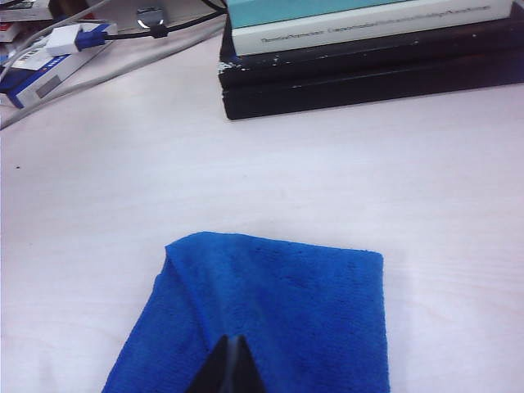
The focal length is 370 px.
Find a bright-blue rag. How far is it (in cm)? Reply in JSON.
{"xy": [304, 303], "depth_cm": 21.5}
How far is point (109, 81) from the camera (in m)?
0.490
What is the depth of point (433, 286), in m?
0.233
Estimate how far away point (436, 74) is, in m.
0.348
